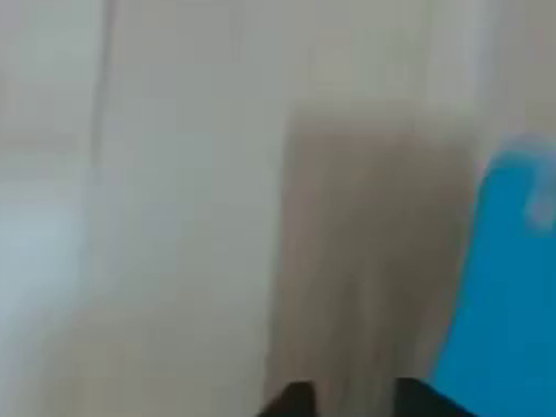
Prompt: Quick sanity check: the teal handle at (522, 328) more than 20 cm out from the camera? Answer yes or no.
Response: No.

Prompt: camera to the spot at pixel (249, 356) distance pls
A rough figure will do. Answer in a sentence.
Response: It's roughly 17 cm from the lens.

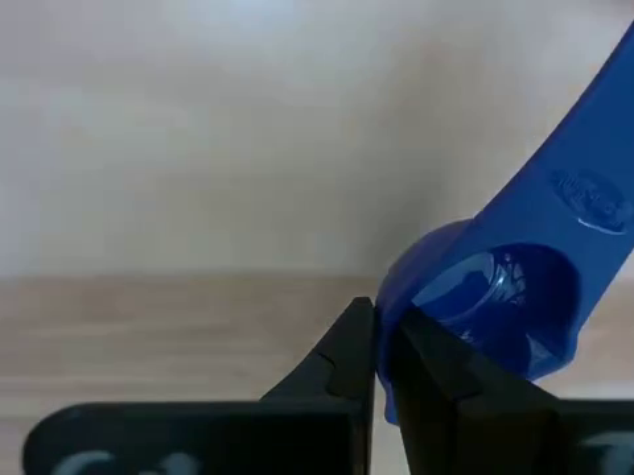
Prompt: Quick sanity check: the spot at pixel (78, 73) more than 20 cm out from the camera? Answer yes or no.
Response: No.

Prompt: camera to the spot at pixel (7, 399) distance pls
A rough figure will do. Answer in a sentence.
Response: It's roughly 12 cm from the lens.

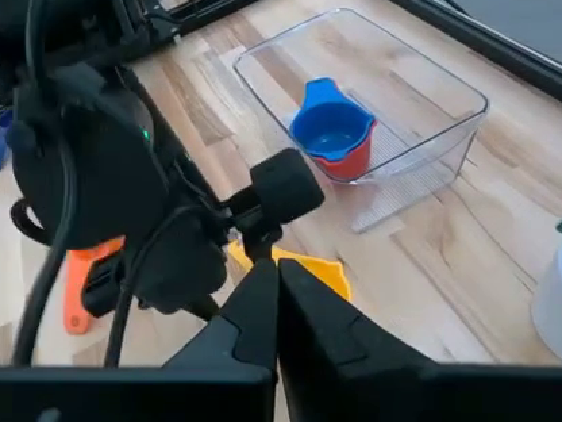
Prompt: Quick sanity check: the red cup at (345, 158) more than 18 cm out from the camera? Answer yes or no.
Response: Yes.

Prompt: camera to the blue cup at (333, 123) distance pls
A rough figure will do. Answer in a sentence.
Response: It's roughly 49 cm from the lens.

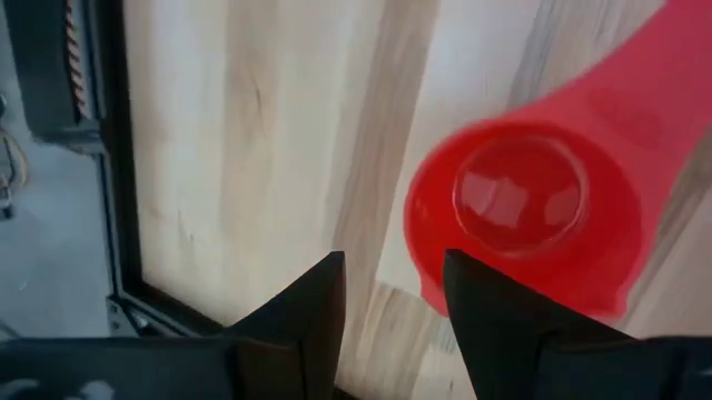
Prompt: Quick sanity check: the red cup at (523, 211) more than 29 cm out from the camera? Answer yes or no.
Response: No.

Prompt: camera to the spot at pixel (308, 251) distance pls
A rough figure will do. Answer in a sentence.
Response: It's roughly 25 cm from the lens.

